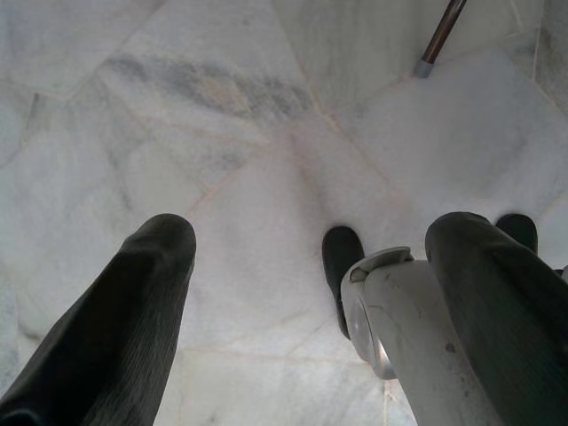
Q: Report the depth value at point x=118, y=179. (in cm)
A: That's 63.9 cm.
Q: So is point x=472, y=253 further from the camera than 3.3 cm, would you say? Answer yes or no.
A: yes
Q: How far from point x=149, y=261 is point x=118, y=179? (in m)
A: Just about 0.628 m.
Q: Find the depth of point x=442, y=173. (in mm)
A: 598 mm.
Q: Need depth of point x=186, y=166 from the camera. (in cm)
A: Maybe 62.8 cm.
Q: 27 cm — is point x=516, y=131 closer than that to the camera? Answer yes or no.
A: no
